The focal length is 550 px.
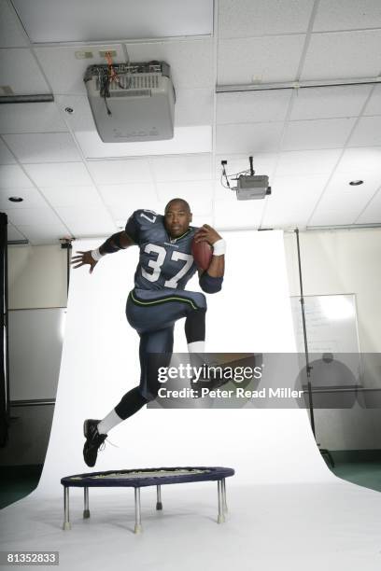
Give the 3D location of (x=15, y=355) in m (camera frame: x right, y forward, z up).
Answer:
(-2.13, 6.68, -0.86)

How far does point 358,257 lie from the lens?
6.81 m

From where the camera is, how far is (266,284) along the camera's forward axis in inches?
234

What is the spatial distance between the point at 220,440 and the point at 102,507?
1.51m

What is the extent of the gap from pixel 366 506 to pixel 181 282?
2050 mm

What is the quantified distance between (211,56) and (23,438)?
194 inches

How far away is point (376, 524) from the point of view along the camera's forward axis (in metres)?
3.21

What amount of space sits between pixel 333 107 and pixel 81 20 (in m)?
2.01

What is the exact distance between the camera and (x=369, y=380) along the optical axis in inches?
258

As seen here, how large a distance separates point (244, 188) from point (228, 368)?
1.59 m

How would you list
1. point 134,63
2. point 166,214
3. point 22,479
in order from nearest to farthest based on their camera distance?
point 134,63 → point 166,214 → point 22,479

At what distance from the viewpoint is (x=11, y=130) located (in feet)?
14.3

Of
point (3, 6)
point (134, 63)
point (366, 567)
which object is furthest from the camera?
point (134, 63)

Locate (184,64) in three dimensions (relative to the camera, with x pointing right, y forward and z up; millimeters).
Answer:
(-40, 3639, 1461)

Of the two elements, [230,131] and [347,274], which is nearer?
[230,131]

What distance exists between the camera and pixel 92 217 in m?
6.08

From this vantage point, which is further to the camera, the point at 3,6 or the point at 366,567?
the point at 3,6

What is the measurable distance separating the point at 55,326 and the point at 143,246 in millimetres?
2875

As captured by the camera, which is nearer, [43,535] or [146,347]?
[43,535]

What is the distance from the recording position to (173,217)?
4.24m

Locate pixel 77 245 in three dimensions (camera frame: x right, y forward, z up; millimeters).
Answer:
(-1203, 5832, 421)

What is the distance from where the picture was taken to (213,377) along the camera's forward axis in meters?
4.52

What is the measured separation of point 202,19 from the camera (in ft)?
10.5
